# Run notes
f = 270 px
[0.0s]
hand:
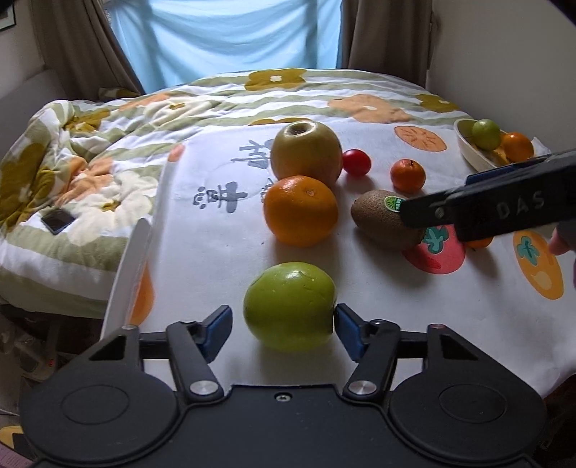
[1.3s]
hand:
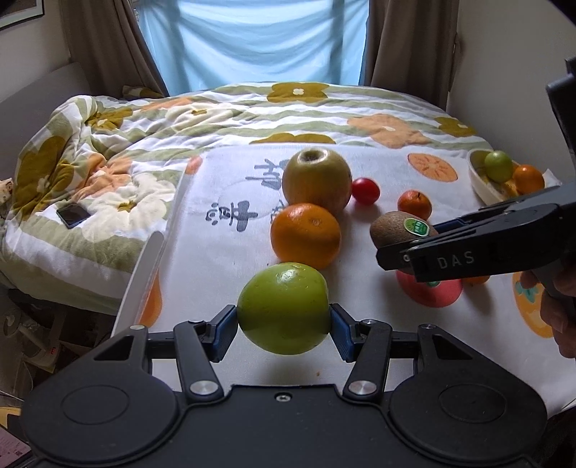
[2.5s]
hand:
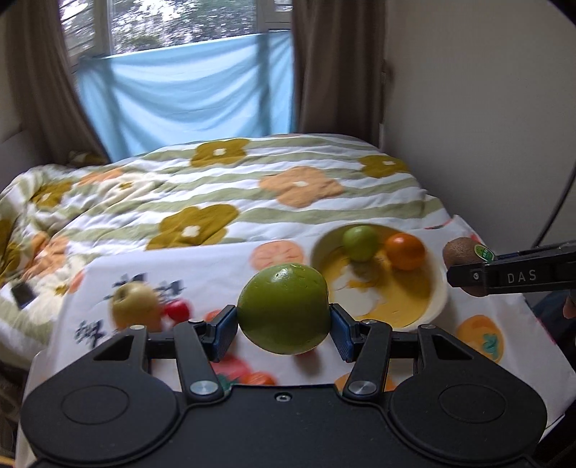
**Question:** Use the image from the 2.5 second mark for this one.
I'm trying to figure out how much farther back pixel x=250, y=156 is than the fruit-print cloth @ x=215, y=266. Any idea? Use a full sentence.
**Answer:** From the camera, pixel x=250, y=156 is more distant than the fruit-print cloth @ x=215, y=266 by 71.9 cm.

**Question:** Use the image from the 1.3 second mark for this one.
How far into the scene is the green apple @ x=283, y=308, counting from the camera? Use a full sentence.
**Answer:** The green apple @ x=283, y=308 is at a depth of 12.5 cm.

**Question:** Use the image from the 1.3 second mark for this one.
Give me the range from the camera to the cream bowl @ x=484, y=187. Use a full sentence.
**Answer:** Seen from the camera, the cream bowl @ x=484, y=187 lies at a depth of 27.0 cm.

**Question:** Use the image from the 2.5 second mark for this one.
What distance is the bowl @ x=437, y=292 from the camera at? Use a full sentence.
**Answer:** From the lens, the bowl @ x=437, y=292 is about 32.1 cm away.

